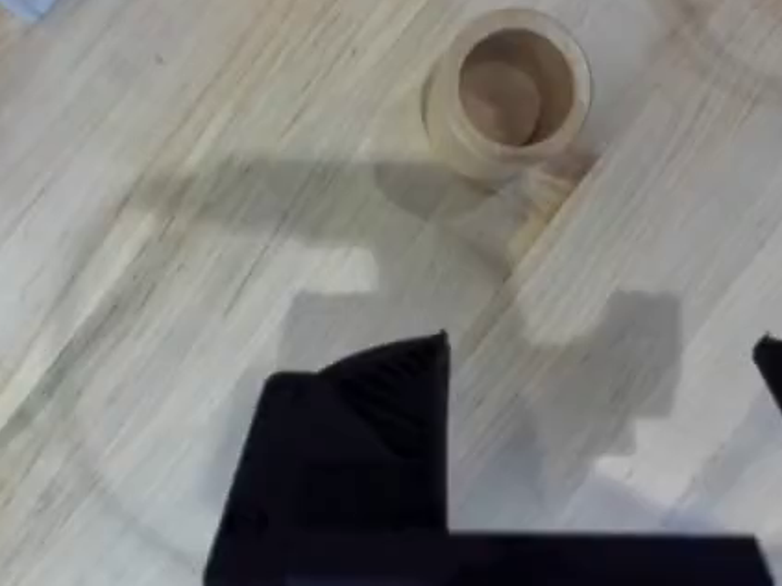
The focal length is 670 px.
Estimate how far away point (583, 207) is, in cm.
31.7
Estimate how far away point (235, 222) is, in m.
0.299
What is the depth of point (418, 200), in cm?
30.8
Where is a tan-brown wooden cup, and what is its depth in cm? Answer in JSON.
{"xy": [505, 104], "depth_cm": 30.1}
